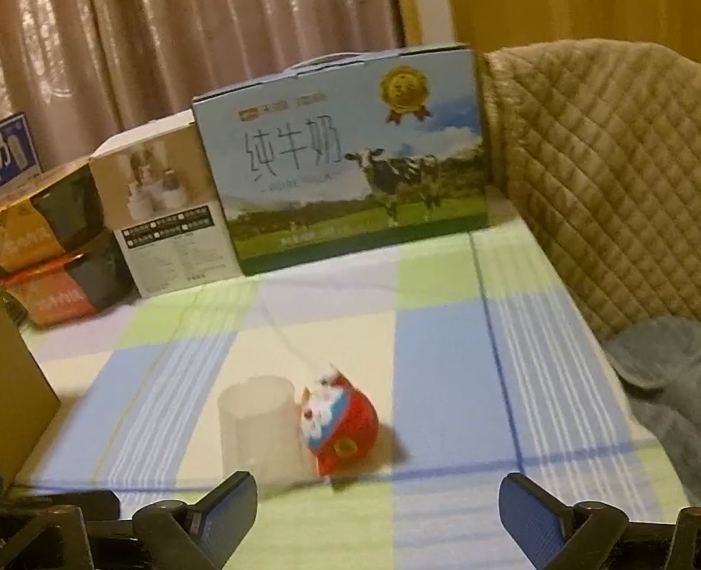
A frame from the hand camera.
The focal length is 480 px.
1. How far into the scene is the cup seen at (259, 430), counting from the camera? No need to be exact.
31 centimetres
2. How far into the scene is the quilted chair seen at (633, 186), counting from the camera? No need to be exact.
55 centimetres
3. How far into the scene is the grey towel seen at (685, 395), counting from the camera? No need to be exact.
52 centimetres
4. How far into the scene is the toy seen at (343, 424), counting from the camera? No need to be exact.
26 centimetres
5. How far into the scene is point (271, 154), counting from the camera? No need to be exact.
47 centimetres
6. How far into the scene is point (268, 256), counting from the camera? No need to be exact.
52 centimetres
